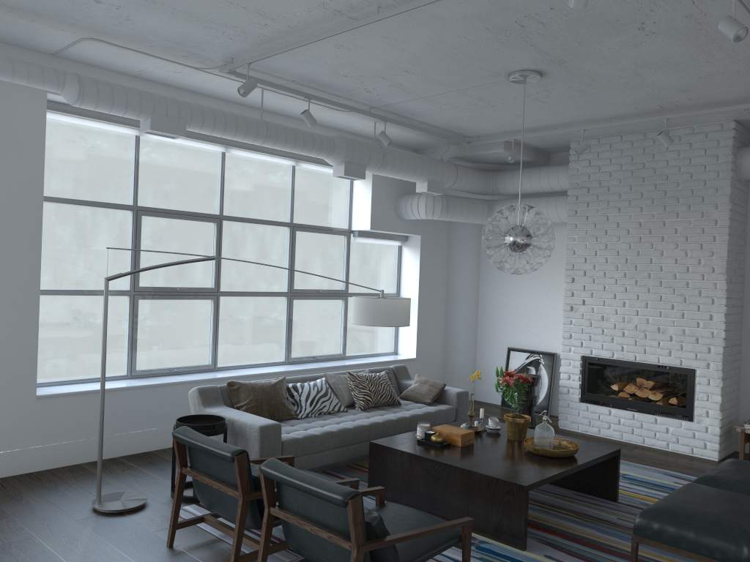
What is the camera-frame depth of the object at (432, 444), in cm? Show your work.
Edges: (417, 442), (450, 446)
Physical span across the view ~ 25.0 cm
Apparent span = sqrt((450 - 417)**2 + (446 - 442)**2) = 33 px
Focal length ~ 650 px
Depth = focal length * physical span / apparent span = 650 * 25.0 / 33 = 492.4 cm
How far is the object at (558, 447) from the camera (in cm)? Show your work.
Edges: (524, 447), (578, 447)
Physical span across the view ~ 38.7 cm
Apparent span = 578 - 524 = 54 px
Depth = focal length * physical span / apparent span = 650 * 38.7 / 54 = 465.8 cm
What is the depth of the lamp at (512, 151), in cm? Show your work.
Edges: (509, 141), (512, 163)
Physical span across the view ~ 23.8 cm
Apparent span = sqrt((512 - 509)**2 + (163 - 141)**2) = 22 px
Depth = focal length * physical span / apparent span = 650 * 23.8 / 22 = 703.2 cm
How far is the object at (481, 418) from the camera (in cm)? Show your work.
Edges: (480, 408), (479, 431)
Physical span across the view ~ 19.0 cm
Apparent span = sqrt((480 - 479)**2 + (431 - 408)**2) = 23 px
Depth = focal length * physical span / apparent span = 650 * 19.0 / 23 = 537.0 cm
